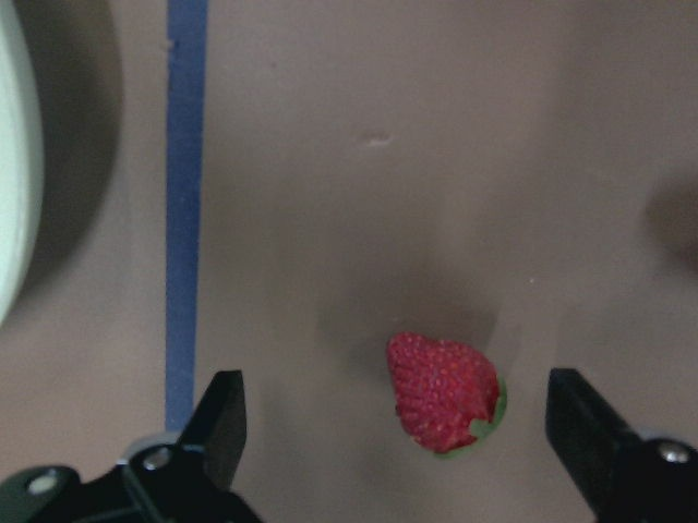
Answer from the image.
Operator: How distant is the pale mint plate at (20, 124) from the gripper fingertips? Answer in a sentence.
Robot: The Euclidean distance from the gripper fingertips to the pale mint plate at (20, 124) is 119 millimetres.
